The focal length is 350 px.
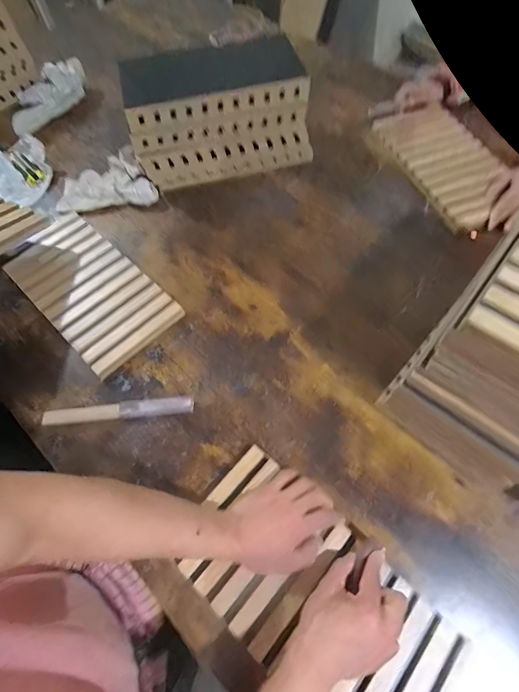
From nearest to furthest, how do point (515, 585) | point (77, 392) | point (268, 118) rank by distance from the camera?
point (515, 585) → point (77, 392) → point (268, 118)

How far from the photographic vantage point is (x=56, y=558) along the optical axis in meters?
0.298

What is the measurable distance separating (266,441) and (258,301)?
10.37 inches

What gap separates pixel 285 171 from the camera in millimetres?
829

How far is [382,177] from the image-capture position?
81.1 centimetres

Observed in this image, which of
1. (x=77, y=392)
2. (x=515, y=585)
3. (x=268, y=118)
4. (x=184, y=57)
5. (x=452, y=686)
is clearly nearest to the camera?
(x=452, y=686)

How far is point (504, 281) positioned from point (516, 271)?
0.058ft

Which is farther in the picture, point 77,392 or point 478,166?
point 478,166

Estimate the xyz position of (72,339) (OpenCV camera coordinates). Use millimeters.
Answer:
(-331, -10, 625)

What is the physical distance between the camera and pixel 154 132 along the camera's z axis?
2.375 ft

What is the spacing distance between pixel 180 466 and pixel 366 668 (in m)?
0.334

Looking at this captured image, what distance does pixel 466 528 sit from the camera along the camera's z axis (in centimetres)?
48.0

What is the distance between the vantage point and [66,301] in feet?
2.181

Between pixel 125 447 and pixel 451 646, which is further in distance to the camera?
pixel 125 447

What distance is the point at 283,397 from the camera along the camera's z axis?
58.0cm

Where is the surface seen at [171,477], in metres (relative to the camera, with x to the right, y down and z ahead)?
(-0.134, 0.201, 0.528)

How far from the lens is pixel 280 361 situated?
2.018ft

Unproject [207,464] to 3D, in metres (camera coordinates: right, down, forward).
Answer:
(-0.080, 0.183, 0.535)

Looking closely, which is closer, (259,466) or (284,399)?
(259,466)

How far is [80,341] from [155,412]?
0.190m

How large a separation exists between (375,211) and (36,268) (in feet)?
2.323

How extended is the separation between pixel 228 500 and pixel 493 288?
0.410m

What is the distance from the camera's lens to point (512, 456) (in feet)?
1.356
